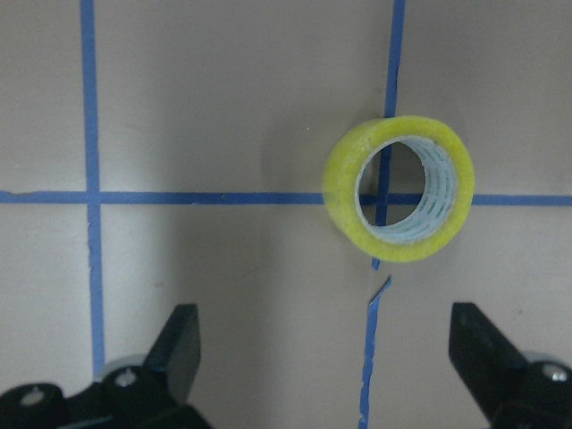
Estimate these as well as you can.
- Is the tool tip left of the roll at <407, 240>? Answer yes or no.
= Yes
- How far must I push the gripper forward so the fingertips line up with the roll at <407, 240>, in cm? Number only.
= 16.7
